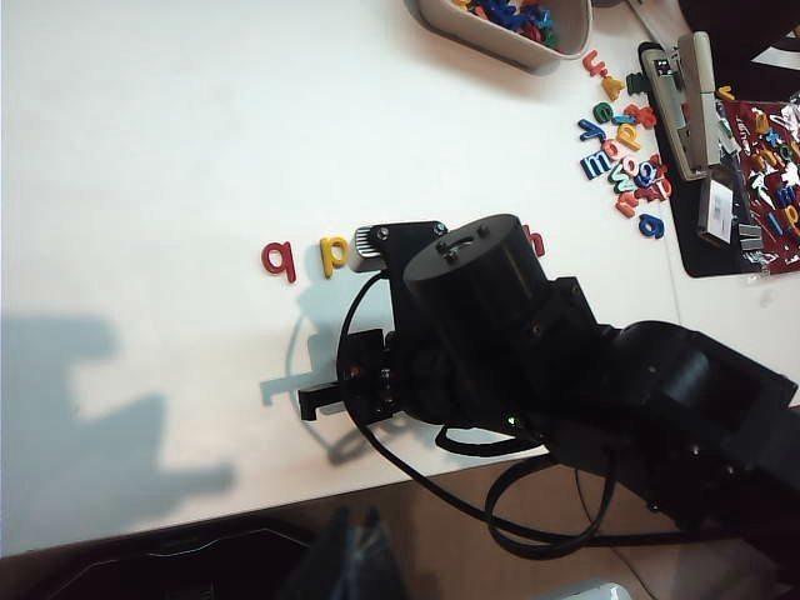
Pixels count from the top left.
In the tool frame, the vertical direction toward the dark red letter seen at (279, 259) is down.
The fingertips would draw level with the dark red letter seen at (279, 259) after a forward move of 33.7 centimetres.
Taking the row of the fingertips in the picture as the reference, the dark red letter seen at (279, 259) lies above it.
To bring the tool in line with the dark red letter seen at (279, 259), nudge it left.
